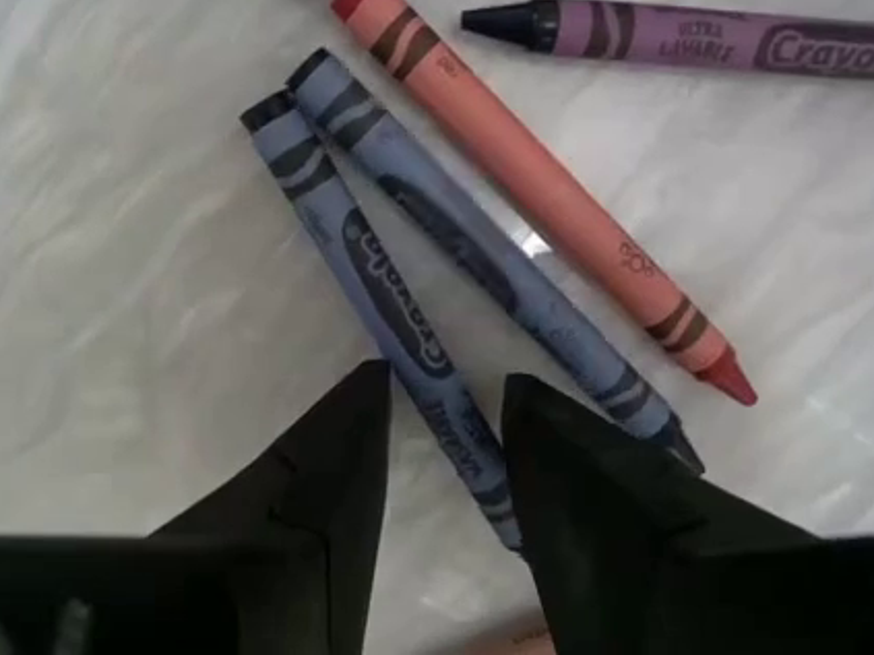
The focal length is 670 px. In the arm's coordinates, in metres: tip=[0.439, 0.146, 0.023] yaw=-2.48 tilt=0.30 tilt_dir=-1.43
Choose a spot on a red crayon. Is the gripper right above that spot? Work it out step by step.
Red crayon: pixel (573, 222)
Going straight down, the gripper lands at: (440, 399)
Offset right in the image ≈ 0.019 m
Offset up in the image ≈ 0.028 m
Image right, in the arm's axes = (cos(yaw), sin(yaw)) = (cos(-2.48), sin(-2.48)) = (-0.789, -0.614)
Image up, in the arm's axes = (-sin(yaw), cos(yaw)) = (0.614, -0.789)
Move = offset right · image right + offset up · image up = 0.019 · (-0.789, -0.614) + 0.028 · (0.614, -0.789) = (0.002, -0.034) m
Target = tip + move = (0.439, 0.146) + (0.002, -0.034) = (0.441, 0.112) m
Distance to move = √(0.002² + (-0.034)²) = 0.034 m
Lined up (within 0.02 m)? 0.034 ≥ 0.02, so no
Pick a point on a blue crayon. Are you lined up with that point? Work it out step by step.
Blue crayon: pixel (288, 147)
Going straight down, the gripper lands at: (440, 399)
Offset right in the image ≈ -0.024 m
Offset up in the image ≈ 0.039 m
Image right, in the arm's axes = (cos(yaw), sin(yaw)) = (cos(-2.48), sin(-2.48)) = (-0.789, -0.614)
Image up, in the arm's axes = (-sin(yaw), cos(yaw)) = (0.614, -0.789)
Move = offset right · image right + offset up · image up = -0.024 · (-0.789, -0.614) + 0.039 · (0.614, -0.789) = (0.043, -0.016) m
Target = tip + move = (0.439, 0.146) + (0.043, -0.016) = (0.482, 0.130) m
Distance to move = √(0.043² + (-0.016)²) = 0.046 m
Lined up (within 0.02 m)? 0.046 ≥ 0.02, so no
